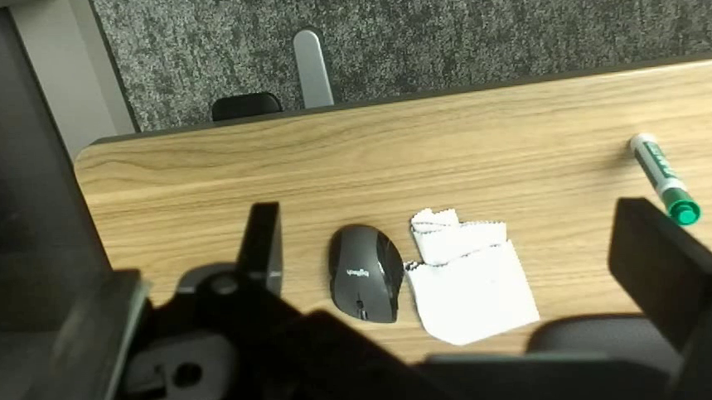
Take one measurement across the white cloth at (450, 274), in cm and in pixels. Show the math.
Physical span: about 10.1 cm
Edges: (412, 287), (516, 253)
Span in pixels = sqrt((516 - 412)^2 + (287 - 253)^2) = 109 px
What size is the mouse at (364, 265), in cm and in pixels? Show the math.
Physical span: about 8.7 cm
Edges: (357, 317), (371, 226)
Span in pixels = sqrt((371 - 357)^2 + (317 - 226)^2) = 92 px
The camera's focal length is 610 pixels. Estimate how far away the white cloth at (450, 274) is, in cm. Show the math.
Distance = focal length * physical span / span in pixels = 610 * 10.1 / 109 = 56.5 cm
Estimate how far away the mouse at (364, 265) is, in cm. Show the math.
Distance = focal length * physical span / span in pixels = 610 * 8.7 / 92 = 57.7 cm
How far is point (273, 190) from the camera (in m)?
0.588
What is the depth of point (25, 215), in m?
1.545
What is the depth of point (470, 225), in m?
0.549
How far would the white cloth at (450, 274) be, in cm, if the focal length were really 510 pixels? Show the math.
Distance = focal length * physical span / span in pixels = 510 * 10.1 / 109 = 47.3 cm
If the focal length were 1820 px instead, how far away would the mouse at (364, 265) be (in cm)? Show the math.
Distance = focal length * physical span / span in pixels = 1820 * 8.7 / 92 = 172.1 cm
